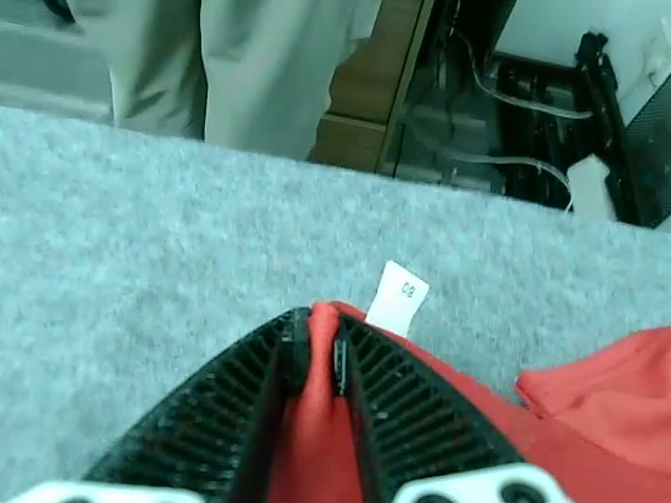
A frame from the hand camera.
Comparing how far pixel (392,377) and pixel (225,200) are from the camera, the nearer is pixel (392,377).
Pixel (450,92) is at a depth of 126 centimetres.
Weighing pixel (50,133) against pixel (104,270) for camera distance, the nearer is pixel (104,270).
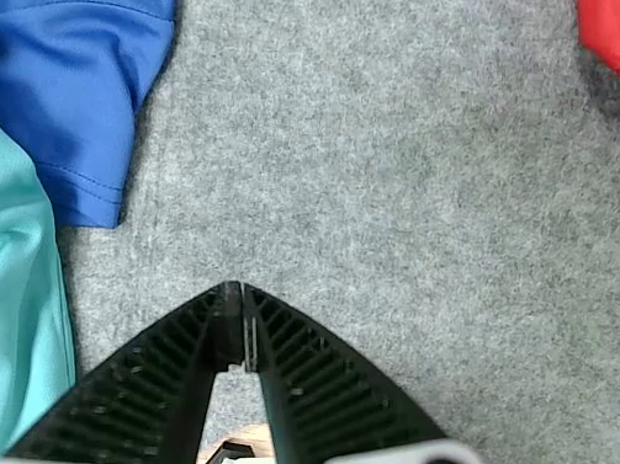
Comparing how far pixel (509,102) and pixel (215,352) are from the camera, the nearer is pixel (215,352).
Pixel (451,140) is at a depth of 26 centimetres.
Weighing the blue shirt at pixel (32,28) against pixel (185,344) for camera distance, the nearer is pixel (185,344).
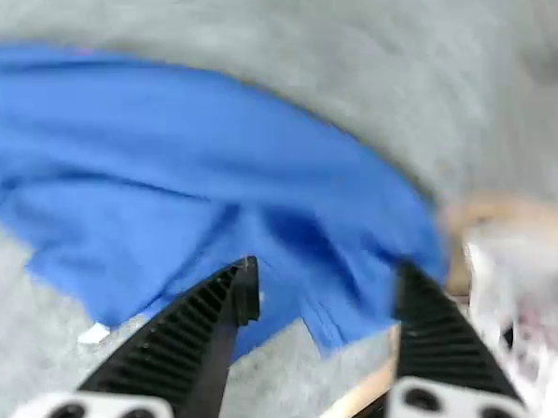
Pixel (377,150) is at a depth of 27 centimetres.
